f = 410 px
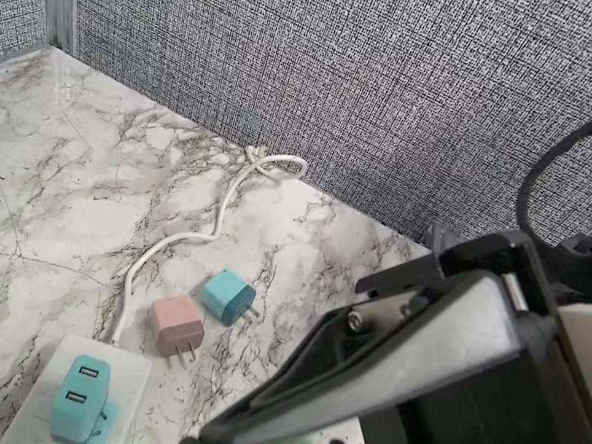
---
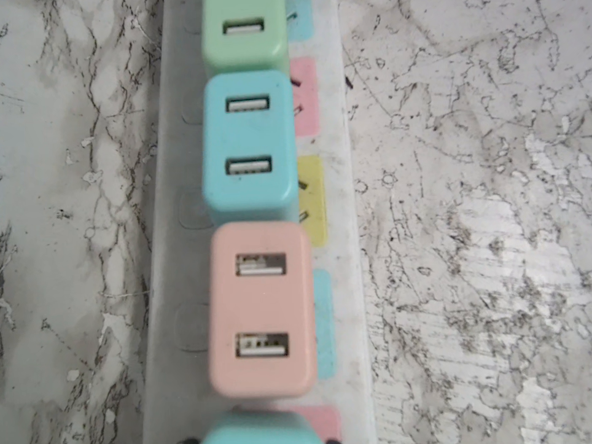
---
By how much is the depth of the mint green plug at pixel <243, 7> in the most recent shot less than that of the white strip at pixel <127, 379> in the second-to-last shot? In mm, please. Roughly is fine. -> 207
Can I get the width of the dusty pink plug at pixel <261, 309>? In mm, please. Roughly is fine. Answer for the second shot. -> 24
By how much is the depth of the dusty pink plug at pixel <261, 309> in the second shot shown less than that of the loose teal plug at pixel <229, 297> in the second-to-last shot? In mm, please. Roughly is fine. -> 325
